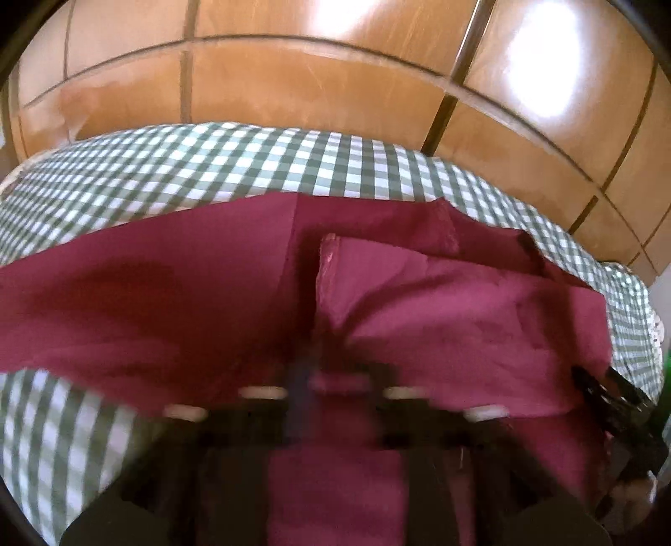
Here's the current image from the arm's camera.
**Report the depth value at the spot at pixel x=428, y=266. I need it in cm. Digits only.**
16.1

**Along the viewing direction, how far away is the spot at pixel x=382, y=185 in cm? Digits only.**
25.0

**Give me the depth of the spot at pixel x=386, y=61. I need it in cm. Digits only.**
24.3

